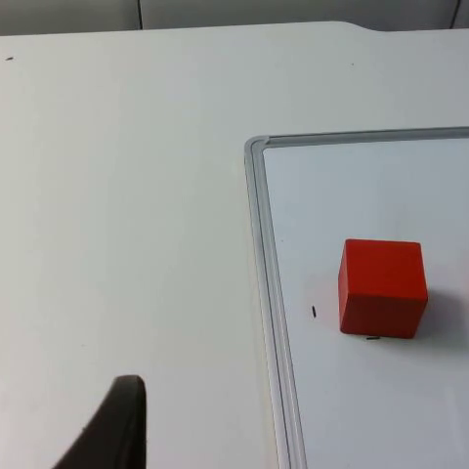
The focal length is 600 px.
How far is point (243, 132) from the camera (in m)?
0.600
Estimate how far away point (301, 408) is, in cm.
39.8
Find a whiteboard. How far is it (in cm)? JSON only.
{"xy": [386, 403], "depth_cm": 39.6}
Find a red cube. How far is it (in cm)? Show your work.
Pixel: (382, 283)
Opposite edges: (380, 335), (385, 241)
Span in pixels = √((385 - 380)² + (335 - 241)²) = 94 px
Real span ≈ 6.6 cm
Distance from the camera = focal length · real span / span in pixels = 600 · 6.6 / 94 = 42.1 cm
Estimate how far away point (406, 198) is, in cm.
51.8
